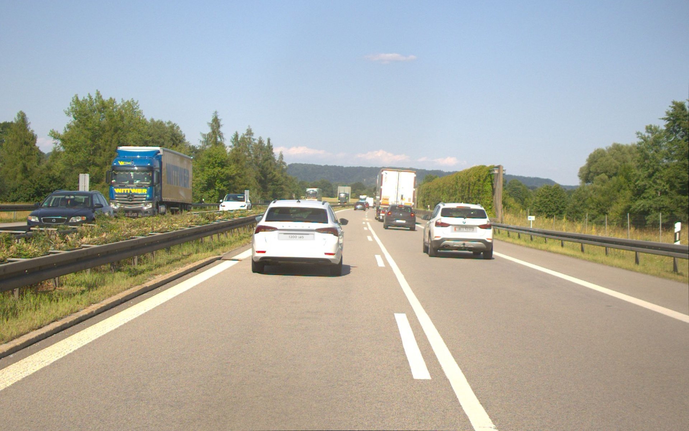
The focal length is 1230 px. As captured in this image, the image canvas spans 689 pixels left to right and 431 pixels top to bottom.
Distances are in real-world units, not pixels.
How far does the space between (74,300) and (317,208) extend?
7352mm

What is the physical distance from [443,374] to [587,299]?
977 centimetres

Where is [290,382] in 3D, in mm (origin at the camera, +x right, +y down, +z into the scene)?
(-421, 1388, 10034)

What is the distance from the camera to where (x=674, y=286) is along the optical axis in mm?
23755

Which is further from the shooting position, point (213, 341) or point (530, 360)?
point (213, 341)

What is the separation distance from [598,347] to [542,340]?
724mm

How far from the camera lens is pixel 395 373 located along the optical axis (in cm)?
1074

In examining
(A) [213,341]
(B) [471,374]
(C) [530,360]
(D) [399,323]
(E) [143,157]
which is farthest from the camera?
(E) [143,157]

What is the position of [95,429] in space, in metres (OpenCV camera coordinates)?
(-1.59, 1.40, 7.96)

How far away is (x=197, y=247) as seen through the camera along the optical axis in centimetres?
2843

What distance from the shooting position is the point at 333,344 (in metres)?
12.6

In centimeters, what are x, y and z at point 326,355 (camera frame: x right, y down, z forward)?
(-16, 137, 1177)

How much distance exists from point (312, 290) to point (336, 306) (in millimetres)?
2767

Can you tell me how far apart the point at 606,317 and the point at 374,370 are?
253 inches

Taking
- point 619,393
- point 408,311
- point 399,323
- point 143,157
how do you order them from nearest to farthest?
point 619,393 < point 399,323 < point 408,311 < point 143,157

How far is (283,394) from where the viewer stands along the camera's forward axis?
9.49m

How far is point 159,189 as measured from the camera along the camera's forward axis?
68616 mm

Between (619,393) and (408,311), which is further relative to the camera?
(408,311)

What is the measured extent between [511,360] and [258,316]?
4547 mm

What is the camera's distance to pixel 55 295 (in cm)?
1509

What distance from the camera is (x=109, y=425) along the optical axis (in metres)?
8.07

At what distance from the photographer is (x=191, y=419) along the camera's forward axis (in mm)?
8331

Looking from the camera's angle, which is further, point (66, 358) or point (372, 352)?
point (372, 352)
